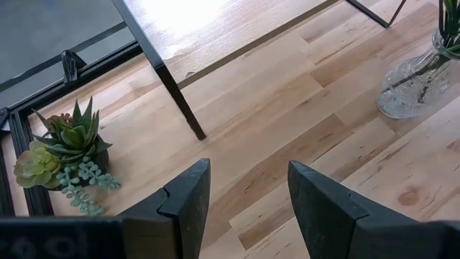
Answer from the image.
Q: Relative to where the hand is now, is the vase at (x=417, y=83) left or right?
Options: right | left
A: right
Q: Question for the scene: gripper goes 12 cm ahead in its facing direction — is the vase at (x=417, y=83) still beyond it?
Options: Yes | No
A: Yes
